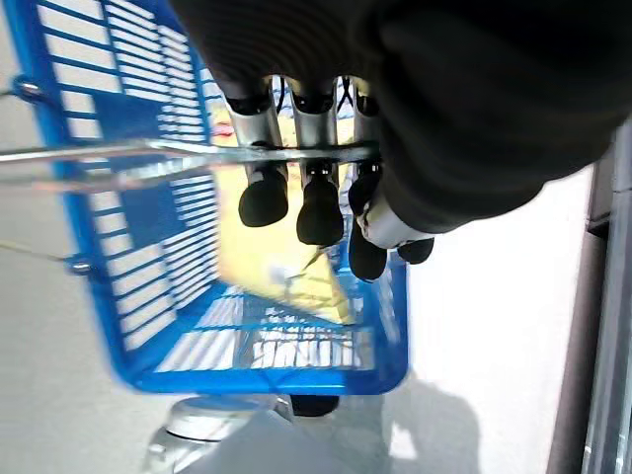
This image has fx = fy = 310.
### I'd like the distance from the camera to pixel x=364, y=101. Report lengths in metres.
0.111

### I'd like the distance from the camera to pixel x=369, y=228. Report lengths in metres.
0.111

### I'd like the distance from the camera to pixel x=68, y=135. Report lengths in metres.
0.197

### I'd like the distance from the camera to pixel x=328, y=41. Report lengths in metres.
0.062

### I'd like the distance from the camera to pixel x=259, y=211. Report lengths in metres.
0.123

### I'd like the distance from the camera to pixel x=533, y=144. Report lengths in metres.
0.051

